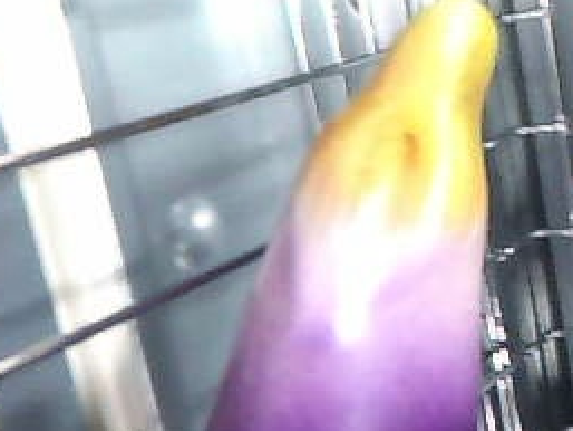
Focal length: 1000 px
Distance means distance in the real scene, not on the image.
pixel (455, 202) to pixel (54, 360) straight line: 8.3 cm
true distance pixel (496, 12) to pixel (377, 425): 18.8 cm
real distance pixel (121, 338) to pixel (420, 315): 6.8 cm
pixel (373, 369) depth (from camera): 11.4 cm
